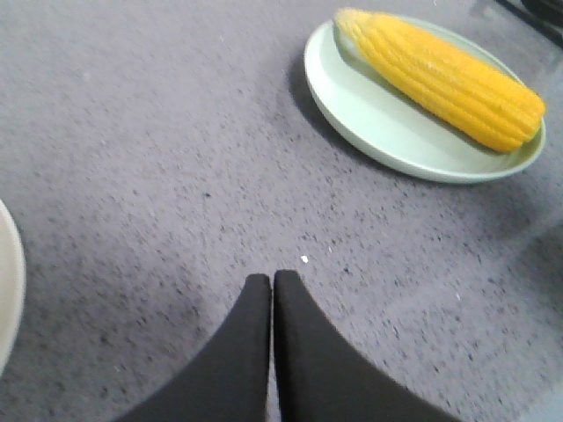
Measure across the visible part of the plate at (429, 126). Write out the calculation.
True size ≈ 17.2 cm
Endpoints: (305, 68), (521, 169)
Size in pixels = √((521 - 305)² + (169 - 68)²) = 238 px
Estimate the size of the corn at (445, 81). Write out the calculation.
True size ≈ 18.4 cm
Endpoints: (334, 18), (534, 132)
Size in pixels = √((534 - 334)² + (132 - 18)²) = 230 px
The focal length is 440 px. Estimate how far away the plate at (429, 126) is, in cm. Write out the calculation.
Distance = focal length · true size / size in pixels = 440 · 17.2 / 238 = 31.8 cm
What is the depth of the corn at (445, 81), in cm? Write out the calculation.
Distance = focal length · true size / size in pixels = 440 · 18.4 / 230 = 35.2 cm
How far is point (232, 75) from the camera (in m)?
0.36
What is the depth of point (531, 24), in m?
0.53
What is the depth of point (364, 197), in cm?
30.1
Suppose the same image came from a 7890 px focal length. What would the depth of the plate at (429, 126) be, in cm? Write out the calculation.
Distance = focal length · true size / size in pixels = 7890 · 17.2 / 238 = 570.2 cm
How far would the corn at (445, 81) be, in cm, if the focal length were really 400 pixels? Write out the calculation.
Distance = focal length · true size / size in pixels = 400 · 18.4 / 230 = 32.0 cm
